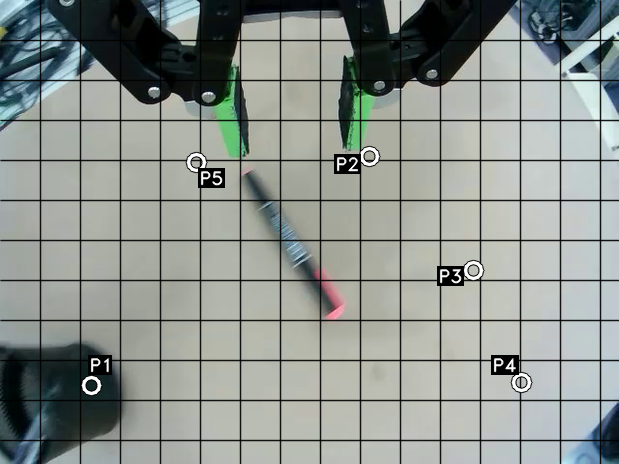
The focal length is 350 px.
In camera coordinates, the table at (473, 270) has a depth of 26 centimetres.
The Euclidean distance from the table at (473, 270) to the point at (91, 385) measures 31 centimetres.
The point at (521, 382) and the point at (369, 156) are 24 centimetres apart.
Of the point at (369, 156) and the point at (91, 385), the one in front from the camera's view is the point at (91, 385).
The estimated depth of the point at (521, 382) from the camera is 24 centimetres.
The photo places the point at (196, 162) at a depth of 29 centimetres.
